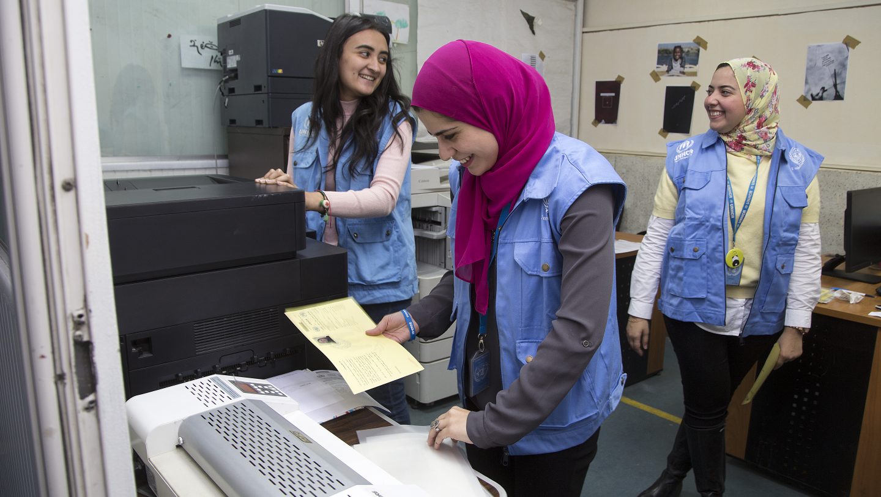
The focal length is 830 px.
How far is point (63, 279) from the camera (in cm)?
105.3
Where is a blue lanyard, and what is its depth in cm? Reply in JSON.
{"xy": [492, 258], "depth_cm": 170.2}
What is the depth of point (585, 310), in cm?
154.0
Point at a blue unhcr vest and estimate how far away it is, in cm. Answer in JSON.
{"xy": [542, 292], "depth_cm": 163.7}
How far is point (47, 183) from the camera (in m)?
1.037
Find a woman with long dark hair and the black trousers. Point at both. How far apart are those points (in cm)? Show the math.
Woman with long dark hair: at (360, 172), depth ≈ 234.3 cm
Black trousers: at (712, 368), depth ≈ 248.2 cm
Difference in the image plane ≈ 119.1 cm
Depth difference = 248.2 − 234.3 = 13.9 cm
Total distance = √(difference in the image plane² + depth difference²) = √(119.1² + 13.9²) = 119.9 cm
